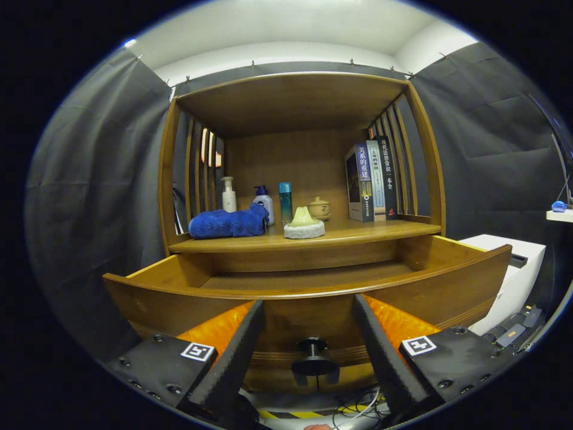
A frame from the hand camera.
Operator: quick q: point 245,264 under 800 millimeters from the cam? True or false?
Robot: true
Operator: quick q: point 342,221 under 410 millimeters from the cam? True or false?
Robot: false
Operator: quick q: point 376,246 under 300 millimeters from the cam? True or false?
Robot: false
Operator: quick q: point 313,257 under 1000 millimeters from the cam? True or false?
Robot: true
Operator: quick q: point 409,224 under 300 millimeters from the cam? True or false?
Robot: false
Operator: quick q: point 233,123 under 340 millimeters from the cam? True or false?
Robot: false
